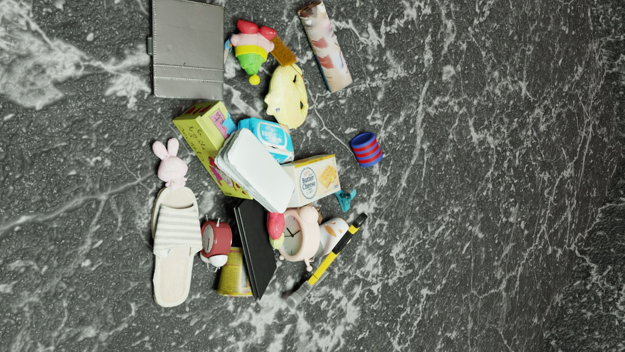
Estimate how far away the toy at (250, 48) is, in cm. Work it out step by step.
Edge pixels: (273, 29), (250, 84)
Actual size ≈ 13.7 cm
Apparent size = √((273 - 250)² + (84 - 29)²) = 60 px
Focal length ≈ 450 px
Depth = focal length · actual size / apparent size = 450 · 13.7 / 60 = 102.8 cm
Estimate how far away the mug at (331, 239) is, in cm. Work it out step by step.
Edge pixels: (343, 219), (314, 257)
Actual size ≈ 13.2 cm
Apparent size = √((343 - 314)² + (257 - 219)²) = 48 px
Depth = focal length · actual size / apparent size = 450 · 13.2 / 48 = 123.8 cm
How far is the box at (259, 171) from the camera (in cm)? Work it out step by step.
Edge pixels: (225, 140), (290, 199)
Actual size ≈ 18.8 cm
Apparent size = √((290 - 225)² + (199 - 140)²) = 88 px
Depth = focal length · actual size / apparent size = 450 · 18.8 / 88 = 96.1 cm
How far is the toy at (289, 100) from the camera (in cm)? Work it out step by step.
Edge pixels: (293, 62), (293, 128)
Actual size ≈ 16.6 cm
Apparent size = 128 - 62 = 66 px
Depth = focal length · actual size / apparent size = 450 · 16.6 / 66 = 113.2 cm
